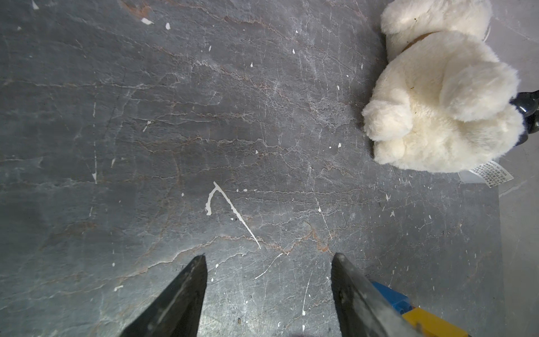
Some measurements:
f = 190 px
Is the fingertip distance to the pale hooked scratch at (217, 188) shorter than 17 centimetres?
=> Yes
